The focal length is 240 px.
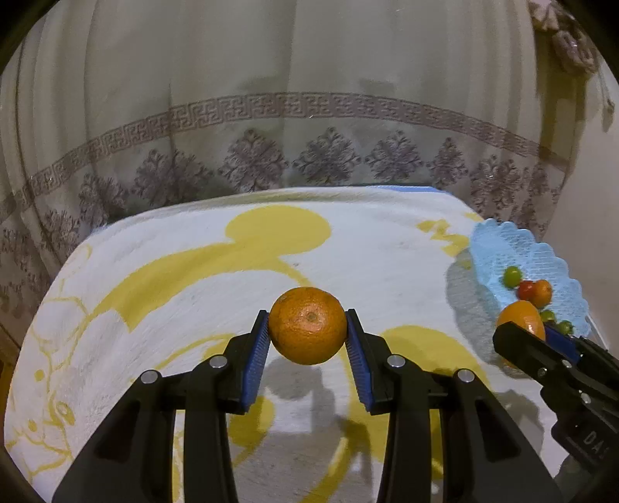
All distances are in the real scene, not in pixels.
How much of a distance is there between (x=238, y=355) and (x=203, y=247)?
9.69 inches

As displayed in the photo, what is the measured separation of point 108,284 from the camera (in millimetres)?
233

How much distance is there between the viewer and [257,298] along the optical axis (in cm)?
24.2

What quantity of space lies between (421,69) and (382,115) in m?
0.15

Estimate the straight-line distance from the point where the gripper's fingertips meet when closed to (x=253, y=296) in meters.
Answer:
0.13

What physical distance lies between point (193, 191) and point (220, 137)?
12.3cm

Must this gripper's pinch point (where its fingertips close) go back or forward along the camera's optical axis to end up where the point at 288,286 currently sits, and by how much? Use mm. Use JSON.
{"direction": "forward", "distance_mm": 124}

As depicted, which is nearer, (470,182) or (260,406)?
(260,406)

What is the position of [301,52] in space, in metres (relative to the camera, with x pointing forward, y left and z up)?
(0.303, 0.009, 0.352)

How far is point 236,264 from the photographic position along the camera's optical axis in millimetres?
277

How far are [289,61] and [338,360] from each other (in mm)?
450

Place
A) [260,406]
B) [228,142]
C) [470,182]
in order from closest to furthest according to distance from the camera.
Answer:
[260,406] → [228,142] → [470,182]

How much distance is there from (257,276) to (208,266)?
6.5 cm

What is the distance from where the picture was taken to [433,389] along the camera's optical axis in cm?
6.3

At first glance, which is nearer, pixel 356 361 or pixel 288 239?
pixel 356 361

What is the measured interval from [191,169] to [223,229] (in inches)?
6.66

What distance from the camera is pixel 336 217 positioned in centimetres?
36.6

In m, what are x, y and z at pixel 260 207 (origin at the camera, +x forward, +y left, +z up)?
(0.389, 0.078, 0.080)

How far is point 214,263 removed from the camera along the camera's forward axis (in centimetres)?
27.7

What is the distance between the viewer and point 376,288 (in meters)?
0.25

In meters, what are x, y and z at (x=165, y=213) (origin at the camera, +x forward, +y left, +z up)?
(0.361, 0.249, 0.073)

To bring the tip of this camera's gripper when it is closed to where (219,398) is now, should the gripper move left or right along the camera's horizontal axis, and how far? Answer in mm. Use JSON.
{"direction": "left", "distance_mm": 28}

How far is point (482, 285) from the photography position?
0.18m

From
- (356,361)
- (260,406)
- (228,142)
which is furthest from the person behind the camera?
(228,142)

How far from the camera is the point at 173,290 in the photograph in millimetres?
240

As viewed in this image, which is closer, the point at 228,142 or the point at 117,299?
the point at 117,299

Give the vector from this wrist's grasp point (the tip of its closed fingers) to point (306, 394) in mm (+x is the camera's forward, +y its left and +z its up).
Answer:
(37, 0, -77)
